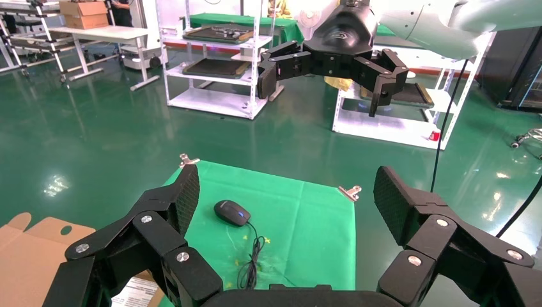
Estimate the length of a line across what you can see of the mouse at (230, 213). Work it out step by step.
Real size ≈ 5.0 cm
Edge pixels: (226, 221), (236, 203)
Size in the image = sqrt((236 - 226)^2 + (221 - 203)^2) = 21 px
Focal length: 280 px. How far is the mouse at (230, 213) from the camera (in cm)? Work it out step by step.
Depth = focal length * real size / size in the image = 280 * 5.0 / 21 = 66.7 cm
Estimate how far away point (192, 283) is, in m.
0.076
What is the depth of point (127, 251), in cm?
9.8
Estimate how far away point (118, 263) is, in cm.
9.7
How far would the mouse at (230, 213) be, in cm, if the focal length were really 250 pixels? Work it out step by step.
Depth = focal length * real size / size in the image = 250 * 5.0 / 21 = 59.5 cm
